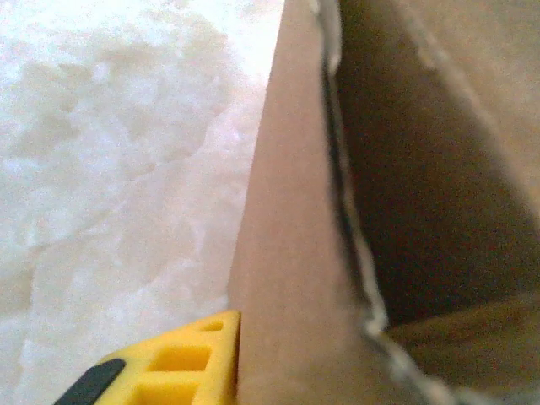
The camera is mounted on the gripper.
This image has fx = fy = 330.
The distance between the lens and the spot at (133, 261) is 165 millimetres.
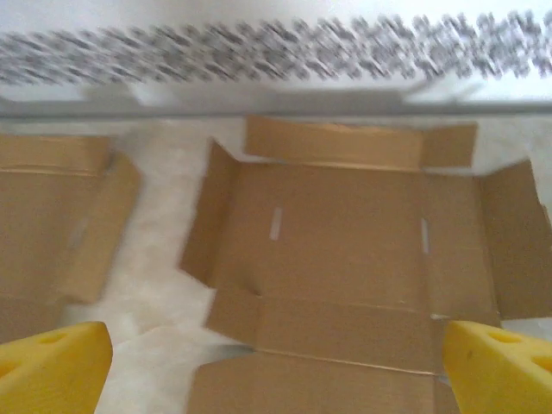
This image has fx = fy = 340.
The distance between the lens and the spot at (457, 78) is 379 millimetres.
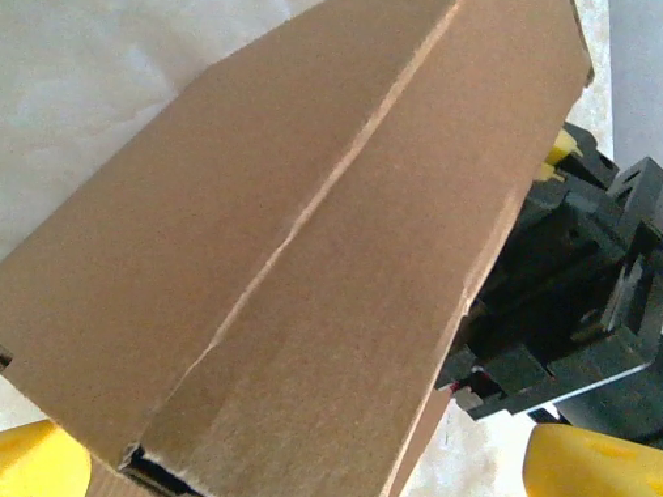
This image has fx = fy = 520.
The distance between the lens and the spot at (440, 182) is 101 millimetres.
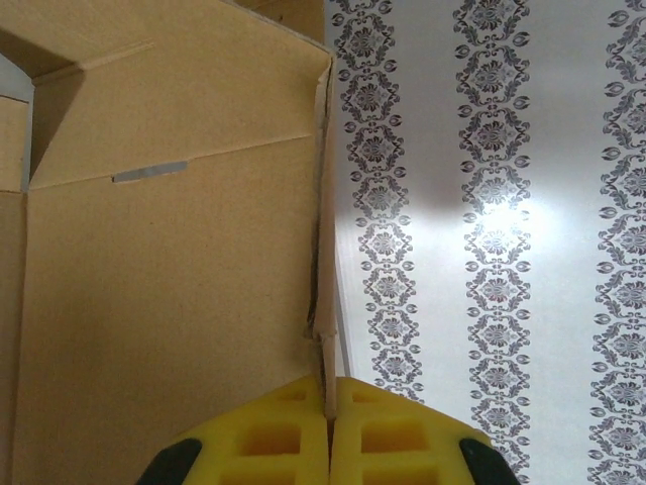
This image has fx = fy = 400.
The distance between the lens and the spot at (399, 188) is 482 millimetres.
